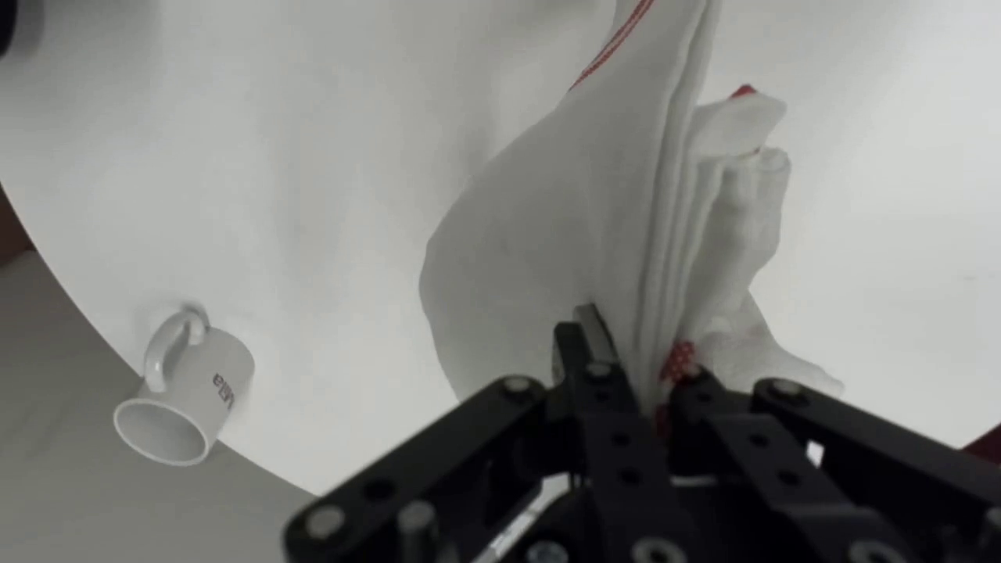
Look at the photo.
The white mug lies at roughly 20.6 inches from the camera.
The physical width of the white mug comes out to 3.3 inches.
